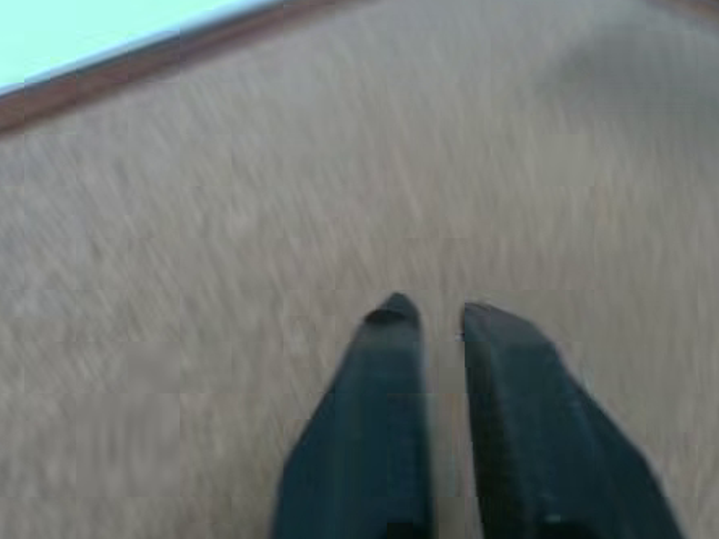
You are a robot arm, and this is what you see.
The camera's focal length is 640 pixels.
Please tell me whether point (195,101) or point (78,288) is farther from the camera. point (195,101)
Between point (684,398) and point (195,101), how far is it? about 0.160 metres
I need to know if point (685,94) is closer than 0.1 metres to the camera. no
